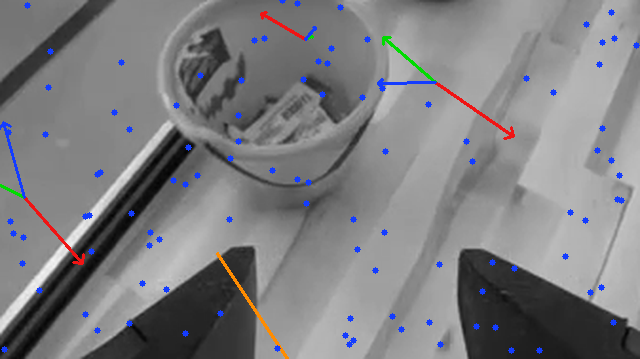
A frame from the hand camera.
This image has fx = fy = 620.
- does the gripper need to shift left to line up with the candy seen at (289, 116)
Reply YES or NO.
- YES.
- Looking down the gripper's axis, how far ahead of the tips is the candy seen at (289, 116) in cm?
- About 41.2 centimeters.
